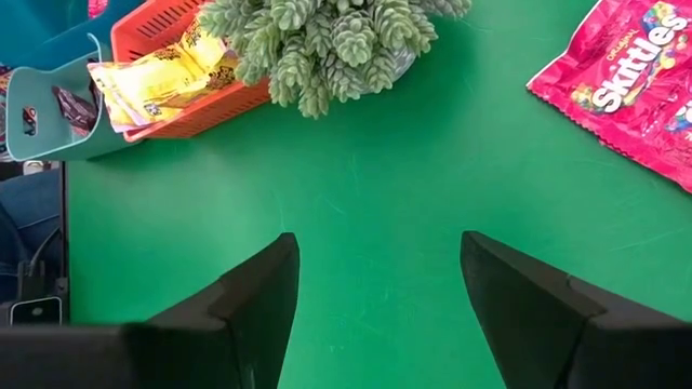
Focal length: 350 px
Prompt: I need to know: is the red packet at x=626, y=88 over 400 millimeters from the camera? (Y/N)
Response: N

